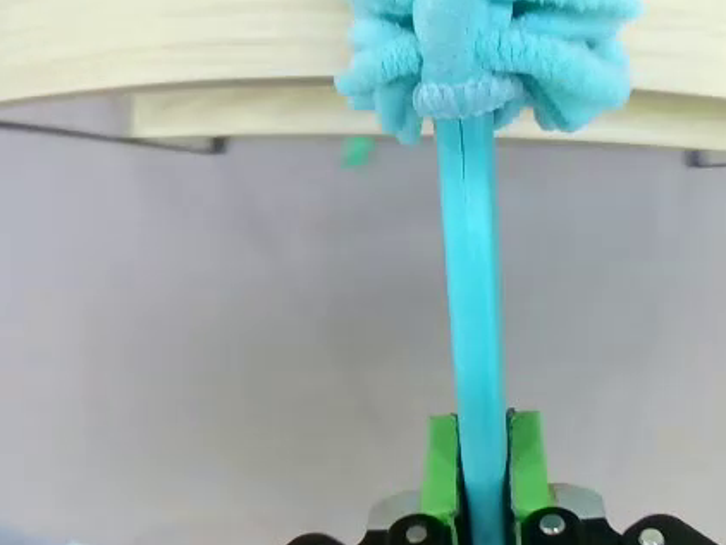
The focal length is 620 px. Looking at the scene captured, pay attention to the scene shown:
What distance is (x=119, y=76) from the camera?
166 mm

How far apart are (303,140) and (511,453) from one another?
1.329ft

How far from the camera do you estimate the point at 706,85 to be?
146 mm

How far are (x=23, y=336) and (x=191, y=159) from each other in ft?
0.823

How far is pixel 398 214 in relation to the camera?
1.649 ft

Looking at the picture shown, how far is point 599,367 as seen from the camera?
19.73 inches

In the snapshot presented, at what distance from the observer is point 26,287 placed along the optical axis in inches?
21.55

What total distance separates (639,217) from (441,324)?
0.618 feet

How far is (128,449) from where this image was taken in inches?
22.01

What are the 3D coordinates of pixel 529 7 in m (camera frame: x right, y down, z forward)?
(0.034, -0.056, 0.119)

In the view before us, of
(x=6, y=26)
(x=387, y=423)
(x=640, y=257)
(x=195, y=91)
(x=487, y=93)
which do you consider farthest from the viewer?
(x=387, y=423)

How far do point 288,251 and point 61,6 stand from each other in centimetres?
35.8

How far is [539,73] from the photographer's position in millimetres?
118

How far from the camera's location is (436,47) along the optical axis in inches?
4.67

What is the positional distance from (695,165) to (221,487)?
51.4 centimetres

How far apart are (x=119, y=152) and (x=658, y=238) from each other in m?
0.471

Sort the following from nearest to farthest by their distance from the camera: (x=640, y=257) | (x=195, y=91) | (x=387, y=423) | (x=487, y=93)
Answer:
(x=487, y=93) < (x=195, y=91) < (x=640, y=257) < (x=387, y=423)

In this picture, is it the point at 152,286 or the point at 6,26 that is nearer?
the point at 6,26

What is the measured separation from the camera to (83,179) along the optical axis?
52.7 cm

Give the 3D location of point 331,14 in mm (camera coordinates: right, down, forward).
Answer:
(-10, -68, 157)

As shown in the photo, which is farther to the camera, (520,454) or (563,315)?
(563,315)

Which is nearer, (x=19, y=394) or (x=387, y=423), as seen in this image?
(x=387, y=423)

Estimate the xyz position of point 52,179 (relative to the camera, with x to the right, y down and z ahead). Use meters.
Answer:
(-0.291, -0.085, 0.530)
